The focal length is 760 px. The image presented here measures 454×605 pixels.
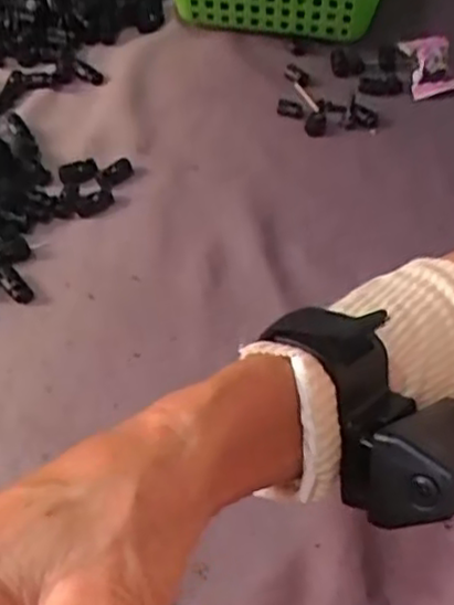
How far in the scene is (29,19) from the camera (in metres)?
0.681

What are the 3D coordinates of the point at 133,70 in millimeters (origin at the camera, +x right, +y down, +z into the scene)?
(-78, -192, 669)

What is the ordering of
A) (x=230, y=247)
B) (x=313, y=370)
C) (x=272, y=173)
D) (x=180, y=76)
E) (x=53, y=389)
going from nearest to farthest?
(x=313, y=370) < (x=53, y=389) < (x=230, y=247) < (x=272, y=173) < (x=180, y=76)

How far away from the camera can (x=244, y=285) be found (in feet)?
1.675

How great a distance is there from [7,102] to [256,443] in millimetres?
471

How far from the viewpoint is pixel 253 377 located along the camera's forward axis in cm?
25.0

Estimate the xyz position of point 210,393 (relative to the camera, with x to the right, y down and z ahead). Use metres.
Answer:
(-0.005, 0.028, 0.234)

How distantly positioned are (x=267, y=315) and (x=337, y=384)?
0.733ft

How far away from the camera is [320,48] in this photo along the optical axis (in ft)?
2.320

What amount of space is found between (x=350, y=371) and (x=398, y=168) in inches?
14.05

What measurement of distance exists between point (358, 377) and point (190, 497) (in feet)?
0.311

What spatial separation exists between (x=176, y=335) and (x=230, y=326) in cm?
3.5

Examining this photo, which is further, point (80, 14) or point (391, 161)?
point (80, 14)

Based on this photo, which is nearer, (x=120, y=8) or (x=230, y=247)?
(x=230, y=247)

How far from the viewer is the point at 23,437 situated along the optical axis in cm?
42.1

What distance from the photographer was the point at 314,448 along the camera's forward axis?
262 mm

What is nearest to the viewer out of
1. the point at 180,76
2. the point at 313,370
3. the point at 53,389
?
the point at 313,370

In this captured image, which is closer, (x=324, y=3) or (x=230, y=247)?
(x=230, y=247)

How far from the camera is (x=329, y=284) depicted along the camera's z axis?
51.2 cm

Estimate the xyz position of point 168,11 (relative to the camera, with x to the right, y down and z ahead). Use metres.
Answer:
(-0.054, -0.267, 0.746)

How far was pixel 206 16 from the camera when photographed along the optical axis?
710mm

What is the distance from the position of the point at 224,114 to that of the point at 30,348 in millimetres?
267

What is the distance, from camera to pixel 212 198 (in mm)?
566
